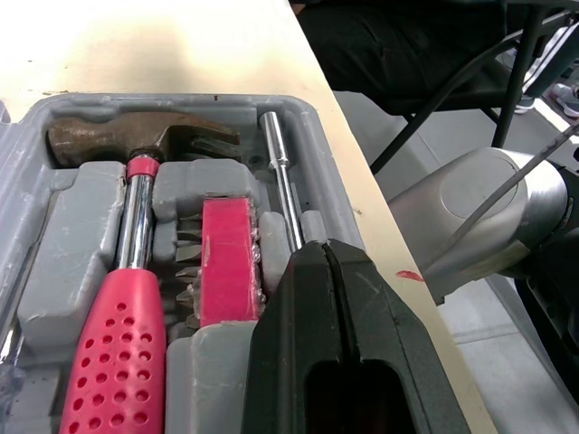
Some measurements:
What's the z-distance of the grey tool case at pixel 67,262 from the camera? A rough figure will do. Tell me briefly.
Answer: Approximately 10 cm.
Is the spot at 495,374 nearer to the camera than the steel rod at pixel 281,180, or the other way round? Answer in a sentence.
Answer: The steel rod at pixel 281,180 is closer to the camera.
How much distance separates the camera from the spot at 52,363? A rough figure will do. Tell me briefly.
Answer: Roughly 9 cm.
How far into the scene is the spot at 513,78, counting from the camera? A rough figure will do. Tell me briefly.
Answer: Approximately 76 cm.
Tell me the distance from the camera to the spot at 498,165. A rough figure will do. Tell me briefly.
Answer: Approximately 25 cm.
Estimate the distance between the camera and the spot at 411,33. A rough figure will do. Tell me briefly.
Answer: Around 74 cm.
